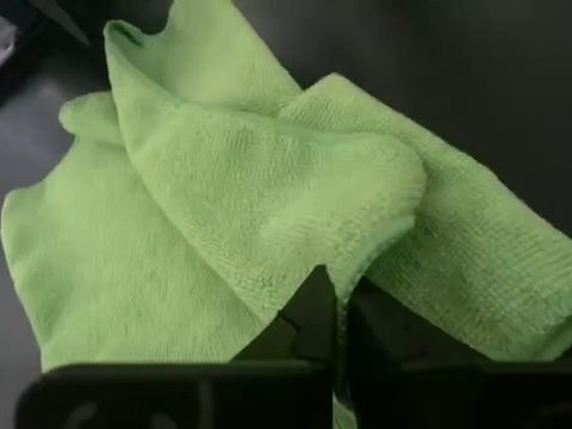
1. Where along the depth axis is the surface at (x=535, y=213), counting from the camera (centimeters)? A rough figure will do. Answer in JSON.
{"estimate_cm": 11}
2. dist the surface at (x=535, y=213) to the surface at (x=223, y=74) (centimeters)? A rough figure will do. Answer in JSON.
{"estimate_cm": 16}
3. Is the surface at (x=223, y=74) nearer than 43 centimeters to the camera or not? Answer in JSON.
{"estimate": true}
